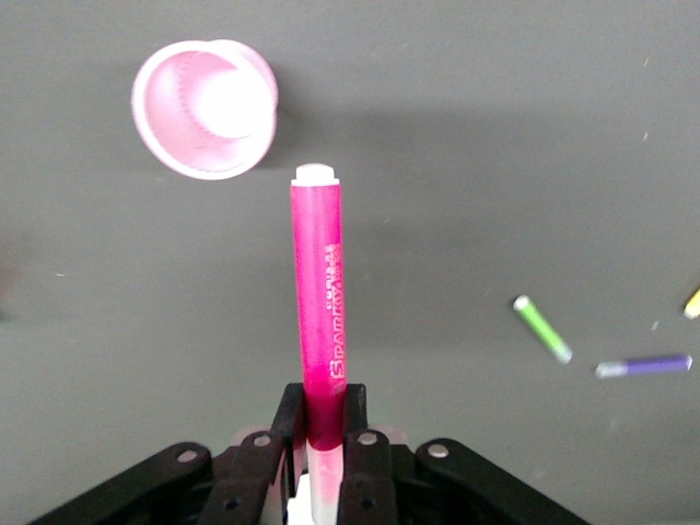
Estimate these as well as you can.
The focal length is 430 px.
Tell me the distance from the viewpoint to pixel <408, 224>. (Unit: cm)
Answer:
Around 44.9 centimeters
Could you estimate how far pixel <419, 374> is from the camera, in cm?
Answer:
Around 56.3 centimeters
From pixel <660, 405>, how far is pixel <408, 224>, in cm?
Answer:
Around 52.4 centimeters
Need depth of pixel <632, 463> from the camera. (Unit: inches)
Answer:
Around 28.3 inches
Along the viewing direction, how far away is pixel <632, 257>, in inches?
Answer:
Around 19.6 inches
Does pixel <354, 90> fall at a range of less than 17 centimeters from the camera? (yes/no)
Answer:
No
